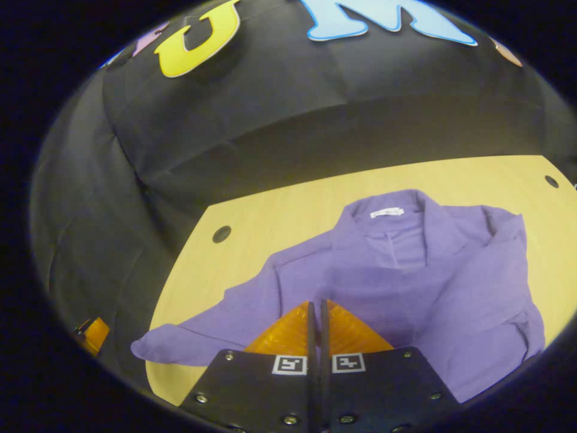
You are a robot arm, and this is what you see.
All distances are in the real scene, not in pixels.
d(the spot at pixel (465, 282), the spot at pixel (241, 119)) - 50 cm
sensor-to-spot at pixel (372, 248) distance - 25 cm
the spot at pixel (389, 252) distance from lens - 23 cm
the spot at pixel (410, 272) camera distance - 20 cm
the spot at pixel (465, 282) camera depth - 14 cm
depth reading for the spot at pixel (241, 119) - 37 cm
